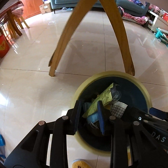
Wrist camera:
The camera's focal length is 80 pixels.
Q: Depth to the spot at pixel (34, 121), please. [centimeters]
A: ~39.3cm
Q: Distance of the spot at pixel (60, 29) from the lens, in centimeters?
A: ~74.5cm
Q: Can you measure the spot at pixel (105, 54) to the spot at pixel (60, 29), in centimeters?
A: ~62.6cm
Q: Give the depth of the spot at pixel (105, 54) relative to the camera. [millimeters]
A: ~577mm
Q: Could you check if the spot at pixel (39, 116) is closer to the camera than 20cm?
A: Nope
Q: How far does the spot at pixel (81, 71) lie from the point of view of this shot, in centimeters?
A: ~51.9cm
